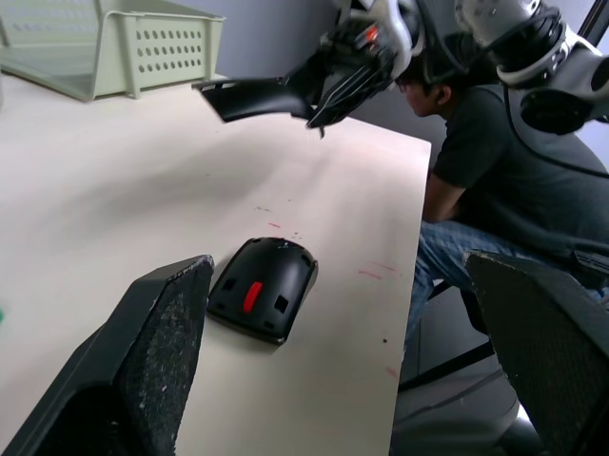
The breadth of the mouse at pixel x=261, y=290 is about 54mm.
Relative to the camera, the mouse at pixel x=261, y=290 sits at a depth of 231mm.
